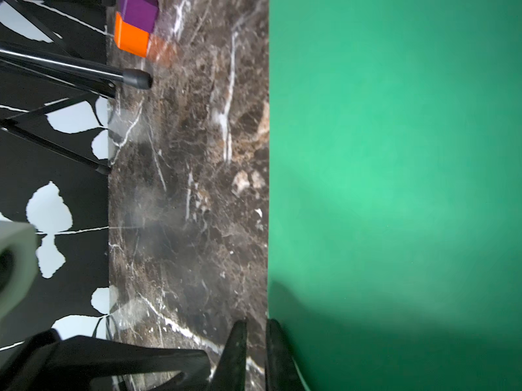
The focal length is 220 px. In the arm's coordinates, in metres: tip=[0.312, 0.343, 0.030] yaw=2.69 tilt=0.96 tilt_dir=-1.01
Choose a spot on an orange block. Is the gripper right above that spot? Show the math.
Orange block: at (130, 37)
Spot straight below the gripper: (282, 312)
Gap right in the picture ≈ -0.198 m
Gap up in the picture ≈ 0.212 m
Picture right, in the arm's axes = (cos(yaw), sin(yaw)) = (cos(2.69), sin(2.69)) = (-0.900, 0.436)
Picture up, in the arm's axes = (-sin(yaw), cos(yaw)) = (-0.436, -0.900)
Move = gap right × picture right + gap up × picture up = -0.198 × (-0.900, 0.436) + 0.212 × (-0.436, -0.900) = (0.086, -0.277) m
Target = tip + move = (0.312, 0.343) + (0.086, -0.277) = (0.398, 0.066) m
Distance to move = √(0.086² + (-0.277)²) = 0.290 m
Lined up (within 0.02 m)? 0.290 ≥ 0.02, so no
